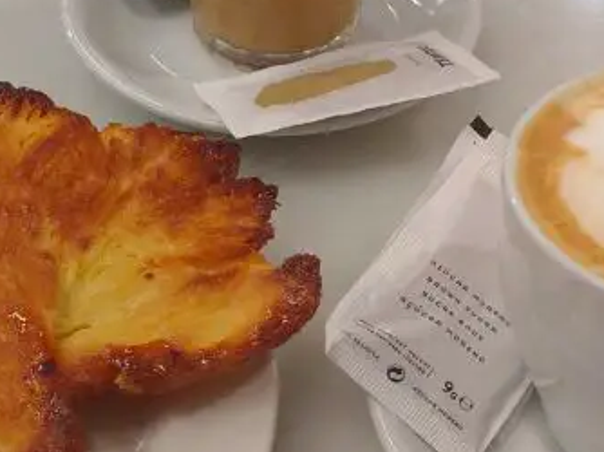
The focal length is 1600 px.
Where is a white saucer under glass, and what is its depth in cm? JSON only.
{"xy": [178, 55], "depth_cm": 54.6}
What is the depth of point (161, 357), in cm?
38.2
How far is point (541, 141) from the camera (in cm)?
38.0
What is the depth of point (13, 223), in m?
0.418
